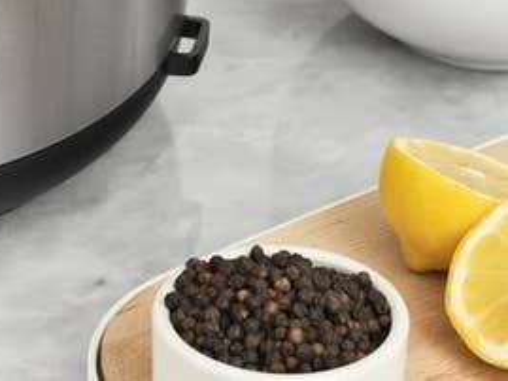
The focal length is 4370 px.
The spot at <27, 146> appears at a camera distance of 137 centimetres.
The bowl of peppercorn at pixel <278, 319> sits 127 centimetres from the camera.
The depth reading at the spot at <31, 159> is 137 centimetres.
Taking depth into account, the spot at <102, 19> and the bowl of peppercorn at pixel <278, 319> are 14 centimetres apart.
